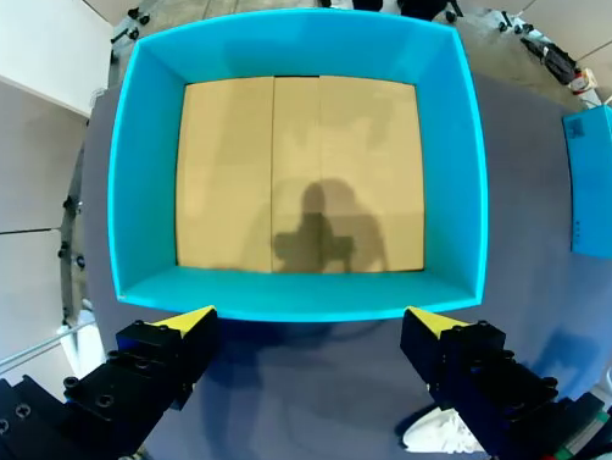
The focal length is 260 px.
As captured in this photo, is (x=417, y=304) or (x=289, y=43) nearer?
(x=417, y=304)

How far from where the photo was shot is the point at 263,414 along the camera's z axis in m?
0.370

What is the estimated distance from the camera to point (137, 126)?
0.234 meters

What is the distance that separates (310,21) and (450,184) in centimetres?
24.0

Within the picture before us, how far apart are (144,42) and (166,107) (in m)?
0.104

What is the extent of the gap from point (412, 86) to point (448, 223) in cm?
21.6

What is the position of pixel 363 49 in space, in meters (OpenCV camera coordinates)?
(0.069, -0.217, 0.250)

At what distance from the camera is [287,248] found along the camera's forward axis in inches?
13.52

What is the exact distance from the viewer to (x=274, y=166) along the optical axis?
0.336 m

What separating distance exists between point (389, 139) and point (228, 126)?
0.227m

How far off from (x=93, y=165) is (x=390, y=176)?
50.9 centimetres

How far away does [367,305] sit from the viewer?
222mm

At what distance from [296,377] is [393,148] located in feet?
1.226

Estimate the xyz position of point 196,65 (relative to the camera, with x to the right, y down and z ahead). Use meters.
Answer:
(-0.152, -0.222, 0.278)

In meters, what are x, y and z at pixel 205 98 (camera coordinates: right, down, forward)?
(-0.152, -0.194, 0.328)

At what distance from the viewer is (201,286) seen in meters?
0.272

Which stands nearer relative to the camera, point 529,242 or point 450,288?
point 450,288

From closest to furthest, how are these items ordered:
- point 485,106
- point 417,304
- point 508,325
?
point 417,304 → point 485,106 → point 508,325

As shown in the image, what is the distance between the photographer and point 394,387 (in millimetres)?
361

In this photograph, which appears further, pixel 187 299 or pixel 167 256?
pixel 167 256

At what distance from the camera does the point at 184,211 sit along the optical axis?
0.343m

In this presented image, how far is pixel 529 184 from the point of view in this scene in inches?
13.00

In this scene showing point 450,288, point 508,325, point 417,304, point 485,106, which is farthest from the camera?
point 508,325
